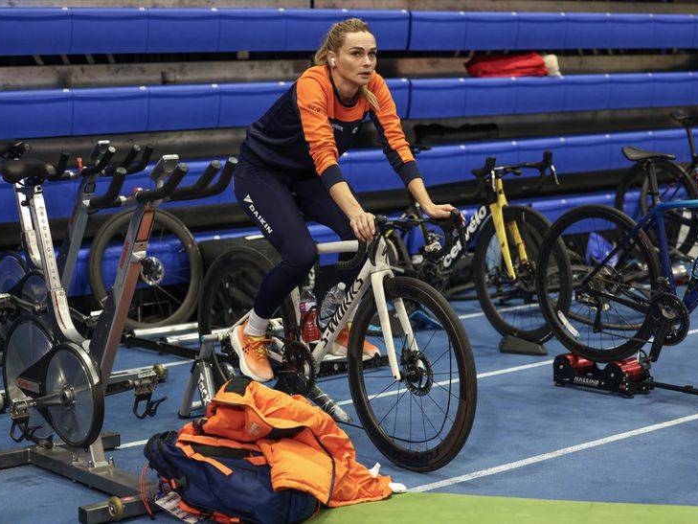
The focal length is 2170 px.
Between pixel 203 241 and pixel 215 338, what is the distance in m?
4.33

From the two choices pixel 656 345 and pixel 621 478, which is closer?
pixel 621 478

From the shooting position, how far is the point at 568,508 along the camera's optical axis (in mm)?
7232

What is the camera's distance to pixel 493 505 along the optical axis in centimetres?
736

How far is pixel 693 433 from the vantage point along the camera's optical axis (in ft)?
29.8

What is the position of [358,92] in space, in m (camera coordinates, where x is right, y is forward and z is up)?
(0.04, 8.98, 0.70)

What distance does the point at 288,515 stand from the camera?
7.07 meters

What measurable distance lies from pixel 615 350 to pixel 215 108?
4.78 meters

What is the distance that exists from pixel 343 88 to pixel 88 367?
1740 mm

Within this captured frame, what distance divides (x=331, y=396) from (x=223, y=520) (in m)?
3.34

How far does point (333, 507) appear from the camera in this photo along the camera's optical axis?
7.34 meters

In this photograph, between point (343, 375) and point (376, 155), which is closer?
point (343, 375)

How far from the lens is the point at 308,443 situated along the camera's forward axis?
7437 millimetres

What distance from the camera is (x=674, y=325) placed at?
996 centimetres

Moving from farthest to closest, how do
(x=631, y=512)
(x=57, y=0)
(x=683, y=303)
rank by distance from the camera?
(x=57, y=0), (x=683, y=303), (x=631, y=512)

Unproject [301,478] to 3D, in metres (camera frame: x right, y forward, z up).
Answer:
(-0.16, 7.06, -0.71)

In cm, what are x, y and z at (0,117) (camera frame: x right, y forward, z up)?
(-207, 1283, 86)

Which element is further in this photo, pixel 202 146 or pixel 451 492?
pixel 202 146

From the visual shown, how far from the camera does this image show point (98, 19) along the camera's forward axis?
1346cm

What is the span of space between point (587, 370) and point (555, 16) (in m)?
7.67

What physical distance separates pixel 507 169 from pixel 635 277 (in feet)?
3.49

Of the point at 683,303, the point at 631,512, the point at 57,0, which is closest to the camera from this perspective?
the point at 631,512

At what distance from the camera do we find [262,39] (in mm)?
14928
